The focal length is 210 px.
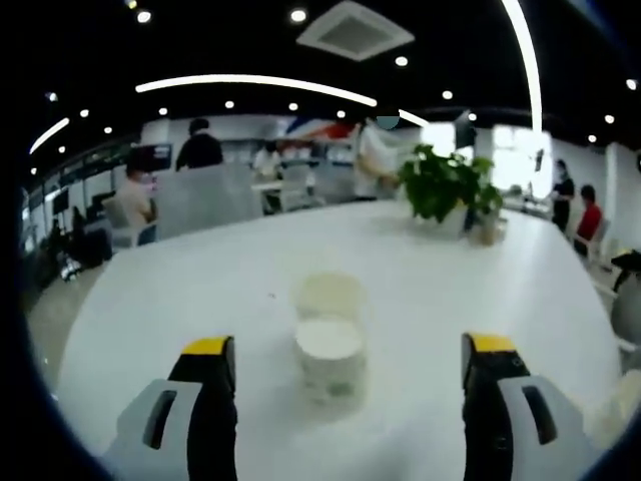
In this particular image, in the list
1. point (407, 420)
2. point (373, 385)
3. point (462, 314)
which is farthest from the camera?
point (462, 314)

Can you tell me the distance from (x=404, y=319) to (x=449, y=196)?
0.443m

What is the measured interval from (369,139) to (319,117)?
4.467 meters

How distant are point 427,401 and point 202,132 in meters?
2.529

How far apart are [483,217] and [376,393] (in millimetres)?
641

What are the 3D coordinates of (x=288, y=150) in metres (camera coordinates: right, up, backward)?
(-1.281, 2.317, -4.701)

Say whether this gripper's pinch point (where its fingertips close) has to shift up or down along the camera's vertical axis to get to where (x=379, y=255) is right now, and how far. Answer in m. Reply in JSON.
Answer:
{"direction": "up", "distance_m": 0.030}

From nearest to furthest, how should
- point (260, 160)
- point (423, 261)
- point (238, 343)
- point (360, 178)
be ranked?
point (238, 343) → point (423, 261) → point (360, 178) → point (260, 160)

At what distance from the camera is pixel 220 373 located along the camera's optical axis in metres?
0.066

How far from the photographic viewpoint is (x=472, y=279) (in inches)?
15.12

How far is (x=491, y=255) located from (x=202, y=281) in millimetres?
725

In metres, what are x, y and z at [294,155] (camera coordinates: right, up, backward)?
(-1.147, 2.216, -4.810)

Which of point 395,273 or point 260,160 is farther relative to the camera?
point 260,160

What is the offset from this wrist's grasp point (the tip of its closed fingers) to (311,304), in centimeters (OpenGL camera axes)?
(-2.6, -0.5, -7.7)

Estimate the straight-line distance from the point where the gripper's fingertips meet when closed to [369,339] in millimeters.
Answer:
146

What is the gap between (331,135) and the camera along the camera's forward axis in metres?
5.210

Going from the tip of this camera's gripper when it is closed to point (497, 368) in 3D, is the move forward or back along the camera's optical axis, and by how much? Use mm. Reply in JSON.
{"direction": "back", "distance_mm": 66}

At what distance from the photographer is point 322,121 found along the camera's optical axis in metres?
4.983

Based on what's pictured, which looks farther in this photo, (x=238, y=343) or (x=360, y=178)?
(x=360, y=178)

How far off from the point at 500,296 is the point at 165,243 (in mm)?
988

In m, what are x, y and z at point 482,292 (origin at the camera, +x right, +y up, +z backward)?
(0.265, -0.086, -0.335)

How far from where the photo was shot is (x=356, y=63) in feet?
8.917

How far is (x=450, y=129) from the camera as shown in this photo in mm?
4370

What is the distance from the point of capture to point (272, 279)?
390 mm

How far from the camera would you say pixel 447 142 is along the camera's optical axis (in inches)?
179.10

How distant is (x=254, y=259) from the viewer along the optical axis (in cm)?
47.7

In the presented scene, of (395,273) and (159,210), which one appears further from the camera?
(159,210)
